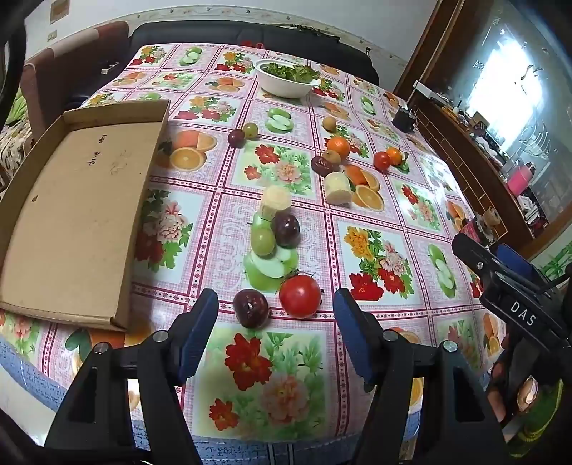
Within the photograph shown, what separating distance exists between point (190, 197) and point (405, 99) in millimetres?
1739

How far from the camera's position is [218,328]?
0.496 feet

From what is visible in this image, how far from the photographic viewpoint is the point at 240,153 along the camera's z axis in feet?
0.883

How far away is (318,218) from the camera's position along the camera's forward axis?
238 mm

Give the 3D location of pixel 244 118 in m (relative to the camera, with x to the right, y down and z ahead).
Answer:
(-0.050, -0.187, 0.319)

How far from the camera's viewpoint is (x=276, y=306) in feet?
0.567

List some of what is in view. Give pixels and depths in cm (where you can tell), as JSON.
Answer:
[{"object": "dark plum", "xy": [251, 308], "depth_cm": 14.4}, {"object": "smaller tomato", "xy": [381, 160], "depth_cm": 32.2}, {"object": "red tomato", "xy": [299, 296], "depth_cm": 15.4}, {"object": "empty cardboard tray", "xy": [71, 222]}, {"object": "green fruit", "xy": [263, 240], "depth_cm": 18.7}]

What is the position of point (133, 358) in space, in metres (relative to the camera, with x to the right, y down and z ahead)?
(-0.055, 0.048, 0.062)

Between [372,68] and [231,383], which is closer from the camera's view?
[231,383]

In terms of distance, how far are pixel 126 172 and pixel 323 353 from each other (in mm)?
270

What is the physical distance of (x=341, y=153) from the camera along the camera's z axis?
0.292 metres

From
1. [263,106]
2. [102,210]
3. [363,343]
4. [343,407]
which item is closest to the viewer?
[363,343]

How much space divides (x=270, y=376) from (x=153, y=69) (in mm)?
629

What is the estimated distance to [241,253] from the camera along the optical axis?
7.61 inches

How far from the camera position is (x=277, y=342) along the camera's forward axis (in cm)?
15.4

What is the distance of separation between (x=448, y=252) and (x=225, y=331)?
338 mm

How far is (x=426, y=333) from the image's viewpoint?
180 mm

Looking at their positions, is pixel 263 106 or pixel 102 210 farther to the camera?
pixel 263 106
